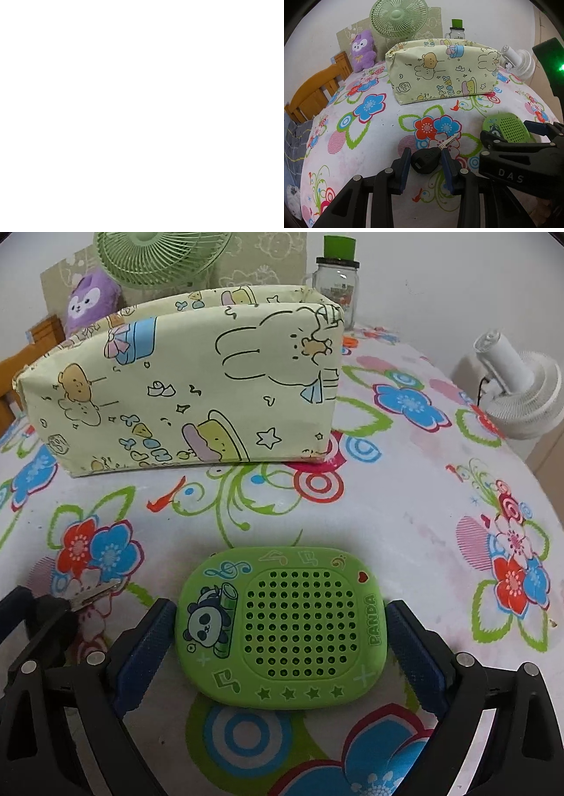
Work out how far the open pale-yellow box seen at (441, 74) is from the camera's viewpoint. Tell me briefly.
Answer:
The open pale-yellow box seen at (441, 74) sits about 153 mm away.
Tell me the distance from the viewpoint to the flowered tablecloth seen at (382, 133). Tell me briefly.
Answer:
161 mm from the camera.
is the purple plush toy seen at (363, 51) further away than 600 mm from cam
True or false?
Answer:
false
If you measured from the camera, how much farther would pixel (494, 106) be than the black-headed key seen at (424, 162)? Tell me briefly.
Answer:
It's 60 mm farther away.
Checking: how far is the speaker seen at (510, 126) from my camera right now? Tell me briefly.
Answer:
The speaker seen at (510, 126) sits about 131 mm away.
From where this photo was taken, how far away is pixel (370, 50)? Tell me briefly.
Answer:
384 mm, roughly.
